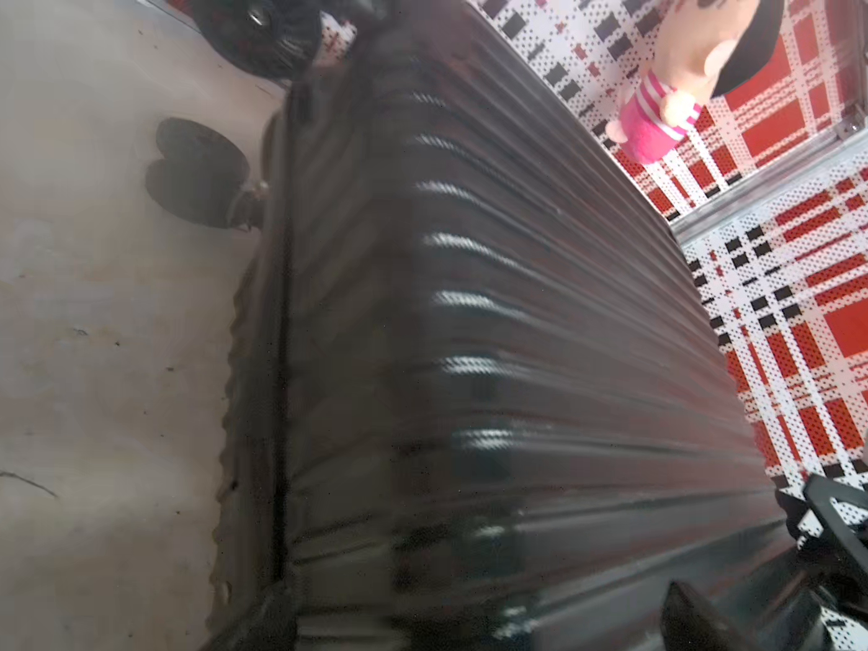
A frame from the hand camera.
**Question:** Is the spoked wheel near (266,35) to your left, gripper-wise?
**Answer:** Yes

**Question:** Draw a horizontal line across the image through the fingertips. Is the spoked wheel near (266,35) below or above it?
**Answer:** Above

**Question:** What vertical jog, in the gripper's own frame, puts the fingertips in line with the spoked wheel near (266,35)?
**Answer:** Up: 0.127 metres

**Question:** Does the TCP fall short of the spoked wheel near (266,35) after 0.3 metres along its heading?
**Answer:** No

